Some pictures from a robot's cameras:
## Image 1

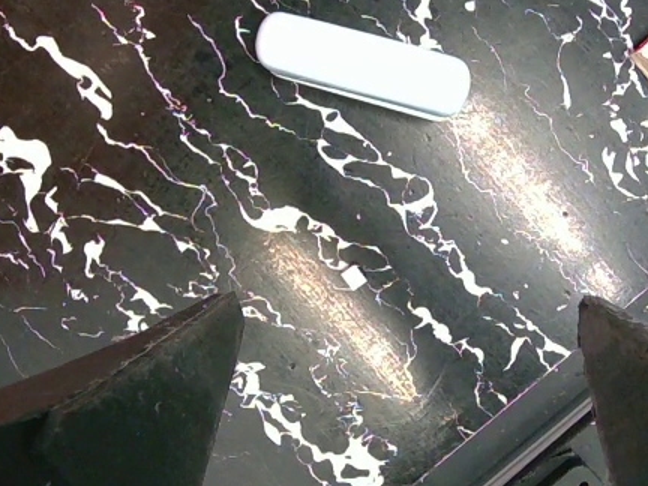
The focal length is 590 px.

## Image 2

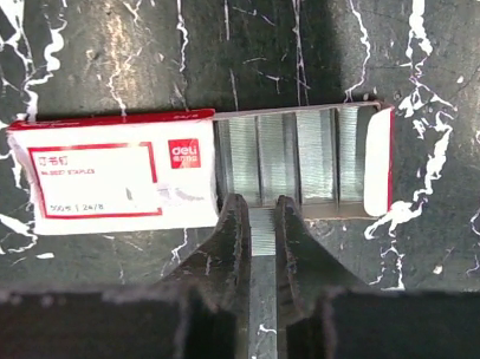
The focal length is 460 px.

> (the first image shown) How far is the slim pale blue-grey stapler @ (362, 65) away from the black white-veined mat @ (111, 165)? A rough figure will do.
Roughly 6 inches.
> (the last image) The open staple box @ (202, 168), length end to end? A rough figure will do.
Roughly 5 inches.
